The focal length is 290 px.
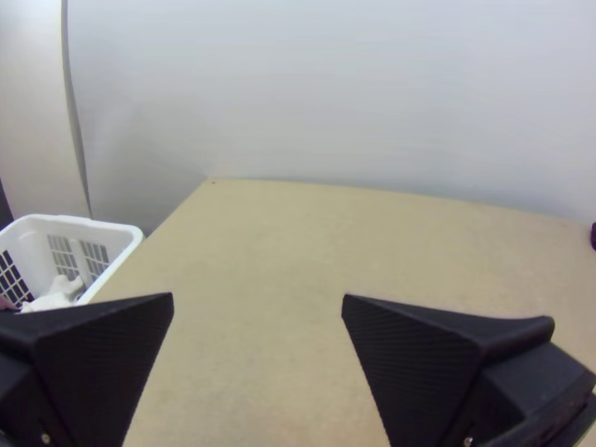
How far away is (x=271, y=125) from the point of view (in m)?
0.548

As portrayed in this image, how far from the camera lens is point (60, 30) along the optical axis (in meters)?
0.422

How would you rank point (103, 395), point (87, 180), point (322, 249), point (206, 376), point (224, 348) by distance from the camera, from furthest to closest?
point (87, 180) → point (322, 249) → point (224, 348) → point (206, 376) → point (103, 395)

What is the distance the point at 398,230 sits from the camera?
1.426ft

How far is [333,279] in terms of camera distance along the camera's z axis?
327 millimetres

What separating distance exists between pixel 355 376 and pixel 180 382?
5.76 inches

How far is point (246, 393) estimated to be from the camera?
0.640ft

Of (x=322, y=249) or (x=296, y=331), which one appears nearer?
(x=296, y=331)

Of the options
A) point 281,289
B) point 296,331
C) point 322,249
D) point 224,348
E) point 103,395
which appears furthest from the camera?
point 322,249

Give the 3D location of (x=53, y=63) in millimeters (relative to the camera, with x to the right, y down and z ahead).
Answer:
(-644, -455, 468)

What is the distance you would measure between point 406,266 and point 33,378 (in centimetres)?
37.7

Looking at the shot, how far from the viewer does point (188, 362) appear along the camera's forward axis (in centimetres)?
21.3

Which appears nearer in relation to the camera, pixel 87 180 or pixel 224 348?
pixel 224 348

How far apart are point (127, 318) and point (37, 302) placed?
362mm

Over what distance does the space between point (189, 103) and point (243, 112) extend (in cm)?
12.0

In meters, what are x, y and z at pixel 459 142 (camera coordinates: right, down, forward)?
(0.362, -0.175, 0.540)

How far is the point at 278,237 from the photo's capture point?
0.404m

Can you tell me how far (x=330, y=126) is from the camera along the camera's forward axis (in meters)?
0.546

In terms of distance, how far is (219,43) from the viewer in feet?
1.541

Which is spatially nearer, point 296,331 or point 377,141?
point 296,331

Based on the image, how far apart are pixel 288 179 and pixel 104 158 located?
476 mm

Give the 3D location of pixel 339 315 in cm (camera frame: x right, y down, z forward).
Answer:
(4.4, 9.3, 27.8)

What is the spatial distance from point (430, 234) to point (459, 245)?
54 millimetres
